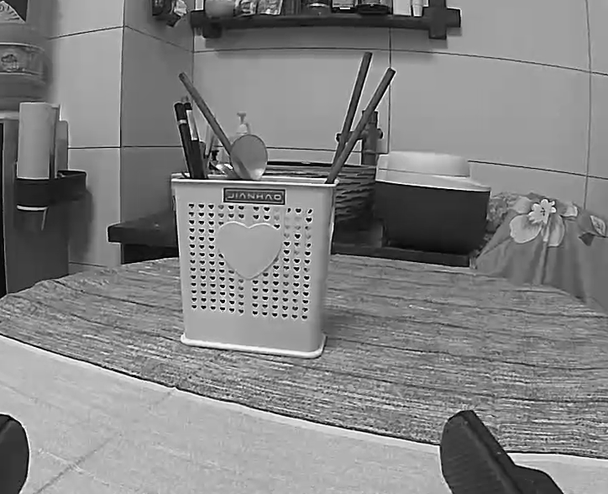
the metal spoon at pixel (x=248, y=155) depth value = 454 millimetres
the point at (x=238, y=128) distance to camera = 1493 millimetres
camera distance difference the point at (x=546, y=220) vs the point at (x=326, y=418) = 570 millimetres
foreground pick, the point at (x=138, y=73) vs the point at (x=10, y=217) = the point at (x=10, y=217)
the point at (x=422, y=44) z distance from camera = 1347 millimetres
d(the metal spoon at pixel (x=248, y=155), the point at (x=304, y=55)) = 1074 millimetres
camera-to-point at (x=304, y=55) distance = 1418 millimetres
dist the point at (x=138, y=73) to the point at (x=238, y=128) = 380 millimetres
